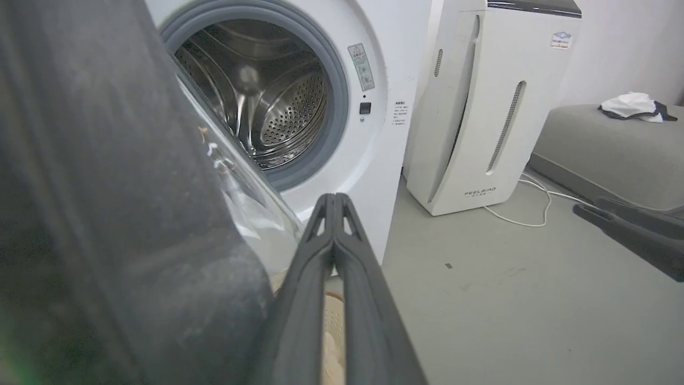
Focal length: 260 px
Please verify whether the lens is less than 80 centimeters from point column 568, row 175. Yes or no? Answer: No
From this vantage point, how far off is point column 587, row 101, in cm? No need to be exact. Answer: 127 centimeters
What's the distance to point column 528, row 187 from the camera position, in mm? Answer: 1203 millimeters
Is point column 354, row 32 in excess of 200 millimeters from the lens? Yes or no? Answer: Yes
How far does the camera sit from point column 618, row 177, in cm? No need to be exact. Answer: 99 centimeters
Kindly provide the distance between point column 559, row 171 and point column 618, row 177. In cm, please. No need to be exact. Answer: 24 centimeters
